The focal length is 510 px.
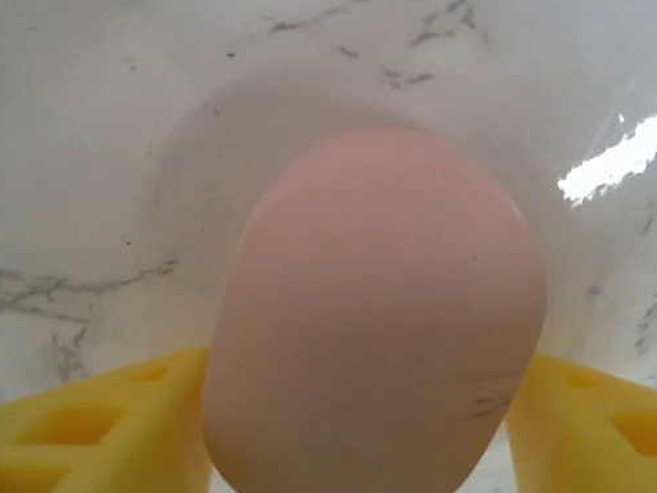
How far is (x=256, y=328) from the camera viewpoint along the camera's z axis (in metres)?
0.067

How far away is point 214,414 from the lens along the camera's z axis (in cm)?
7.3

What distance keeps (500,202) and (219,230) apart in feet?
0.150

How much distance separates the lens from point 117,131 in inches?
3.10

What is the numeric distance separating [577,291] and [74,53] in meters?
0.089

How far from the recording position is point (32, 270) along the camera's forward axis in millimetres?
90

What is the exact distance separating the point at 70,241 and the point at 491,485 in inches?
3.73

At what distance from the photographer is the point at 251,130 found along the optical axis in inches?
3.06

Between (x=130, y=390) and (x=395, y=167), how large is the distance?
0.049 meters

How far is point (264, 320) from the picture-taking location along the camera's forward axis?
2.60 inches

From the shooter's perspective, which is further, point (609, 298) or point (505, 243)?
point (609, 298)

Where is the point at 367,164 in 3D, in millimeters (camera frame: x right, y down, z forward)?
(5, -10, 60)

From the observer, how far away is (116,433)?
6.6 centimetres

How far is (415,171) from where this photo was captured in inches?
2.35

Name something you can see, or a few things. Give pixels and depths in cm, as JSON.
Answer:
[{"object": "peach-pink pebble-shaped charging case", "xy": [375, 325], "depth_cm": 6.5}]

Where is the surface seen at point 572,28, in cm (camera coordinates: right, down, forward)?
(3.5, -3.1, 6.9)

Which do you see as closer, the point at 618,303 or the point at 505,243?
the point at 505,243
